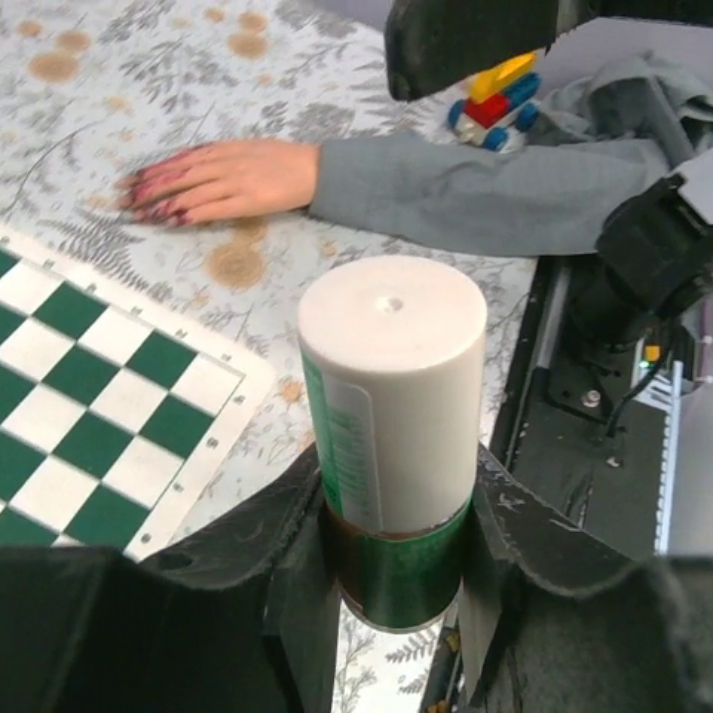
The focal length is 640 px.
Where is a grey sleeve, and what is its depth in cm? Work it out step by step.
Position in the image: (464, 199)
Opposite edges: (487, 254), (489, 152)
Span in the image = √((489 − 487)² + (254 − 152)²) = 102 px
Actual span ≈ 9.2 cm
Distance from the camera = focal length × actual span ÷ span in the image = 640 × 9.2 ÷ 102 = 57.7 cm
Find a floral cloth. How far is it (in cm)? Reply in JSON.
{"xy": [14, 100], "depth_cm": 53.5}
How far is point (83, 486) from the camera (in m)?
0.40
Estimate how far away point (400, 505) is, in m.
0.09
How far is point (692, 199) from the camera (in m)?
0.43
